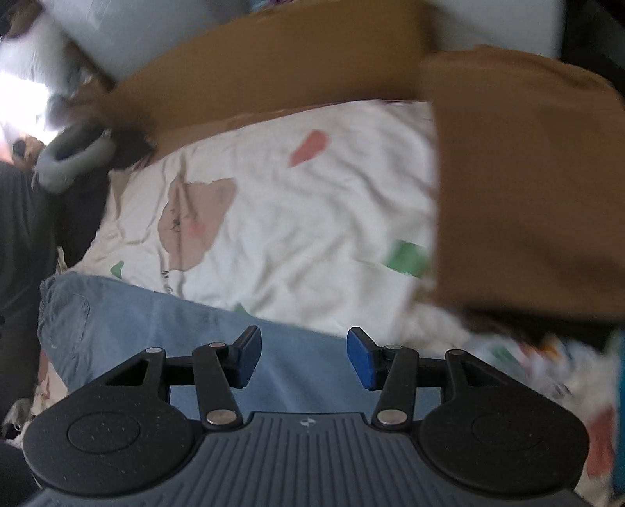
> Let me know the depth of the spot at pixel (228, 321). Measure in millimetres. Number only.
358
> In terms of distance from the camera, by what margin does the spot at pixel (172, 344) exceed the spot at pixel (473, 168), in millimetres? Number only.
162
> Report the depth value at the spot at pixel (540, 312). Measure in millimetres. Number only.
188
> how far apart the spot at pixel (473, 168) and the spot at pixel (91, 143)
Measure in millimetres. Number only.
939
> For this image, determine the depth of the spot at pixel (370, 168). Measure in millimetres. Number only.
366
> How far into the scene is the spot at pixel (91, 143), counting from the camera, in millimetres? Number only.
624
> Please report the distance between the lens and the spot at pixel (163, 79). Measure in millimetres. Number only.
500
